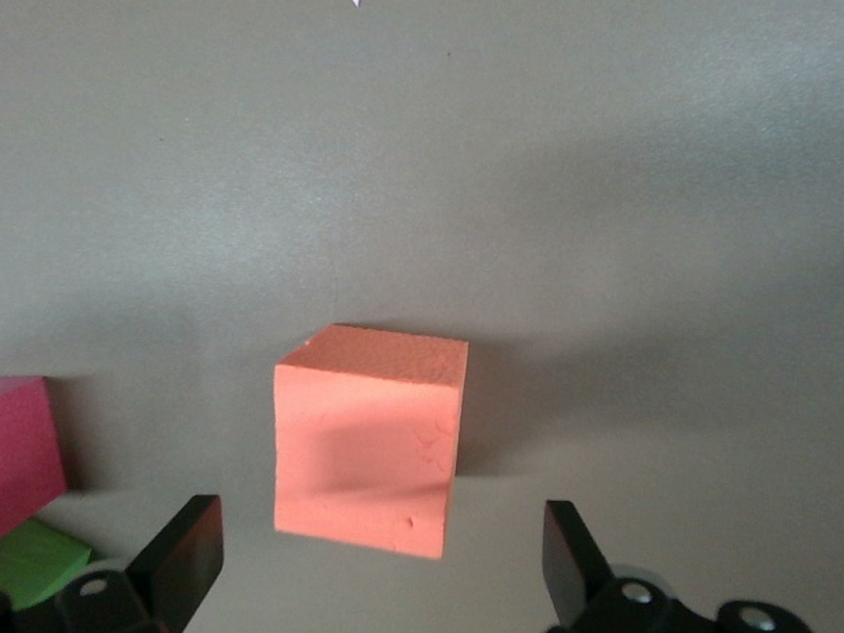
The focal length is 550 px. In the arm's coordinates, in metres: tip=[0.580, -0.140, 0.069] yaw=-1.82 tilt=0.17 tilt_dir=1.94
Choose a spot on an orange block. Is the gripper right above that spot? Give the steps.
Orange block: pixel (369, 438)
Where the gripper would land: (393, 500)
Offset right in the picture ~ -0.008 m
Offset up in the picture ~ 0.022 m
Picture right, in the arm's axes = (cos(yaw), sin(yaw)) = (cos(-1.82), sin(-1.82)) = (-0.247, -0.969)
Picture up, in the arm's axes = (-sin(yaw), cos(yaw)) = (0.969, -0.247)
Move = offset right * picture right + offset up * picture up = -0.008 * (-0.247, -0.969) + 0.022 * (0.969, -0.247) = (0.023, 0.002) m
Goal = tip + move = (0.580, -0.140) + (0.023, 0.002) = (0.603, -0.138) m
Length of the move = sqrt(0.023**2 + 0.002**2) = 0.023 m
Lined up (within 0.02 m)? 0.023 >= 0.02, so no
